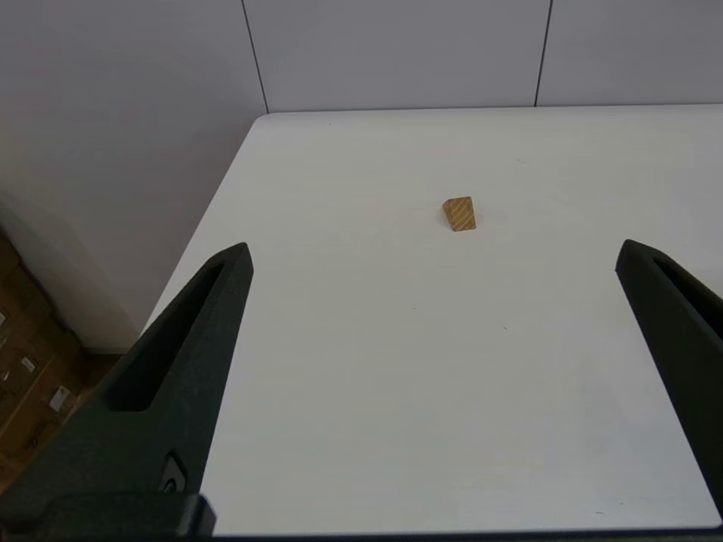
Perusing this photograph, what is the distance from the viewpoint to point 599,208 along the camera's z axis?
51.1 cm

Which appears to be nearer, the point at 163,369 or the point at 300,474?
the point at 163,369

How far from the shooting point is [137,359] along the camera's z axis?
83mm

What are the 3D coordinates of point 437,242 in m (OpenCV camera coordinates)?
(0.079, -0.028, 0.490)

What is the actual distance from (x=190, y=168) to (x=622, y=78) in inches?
27.32

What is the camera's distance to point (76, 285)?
44.62 inches

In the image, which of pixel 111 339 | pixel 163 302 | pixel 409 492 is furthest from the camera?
pixel 111 339

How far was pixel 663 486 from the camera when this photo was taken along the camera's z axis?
294mm

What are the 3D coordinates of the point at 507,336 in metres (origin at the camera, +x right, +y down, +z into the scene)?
(0.123, 0.054, 0.394)

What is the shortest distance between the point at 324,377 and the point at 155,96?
591 millimetres

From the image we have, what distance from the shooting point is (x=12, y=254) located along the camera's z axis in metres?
1.097

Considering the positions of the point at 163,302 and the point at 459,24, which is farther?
the point at 459,24

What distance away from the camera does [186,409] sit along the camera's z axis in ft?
0.263

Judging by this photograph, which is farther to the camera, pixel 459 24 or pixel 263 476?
pixel 459 24

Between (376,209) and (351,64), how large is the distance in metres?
0.275

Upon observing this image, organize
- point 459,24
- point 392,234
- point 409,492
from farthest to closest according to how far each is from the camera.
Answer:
point 459,24
point 392,234
point 409,492

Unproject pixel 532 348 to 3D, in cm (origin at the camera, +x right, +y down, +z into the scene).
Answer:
(13.9, 6.4, 38.3)

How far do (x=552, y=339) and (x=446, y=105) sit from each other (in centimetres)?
44.8

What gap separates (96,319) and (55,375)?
6.93 inches

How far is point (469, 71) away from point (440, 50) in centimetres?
5.2

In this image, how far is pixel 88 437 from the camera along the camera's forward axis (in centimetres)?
6.9

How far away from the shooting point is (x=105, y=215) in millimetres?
953

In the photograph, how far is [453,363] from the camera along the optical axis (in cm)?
38.0
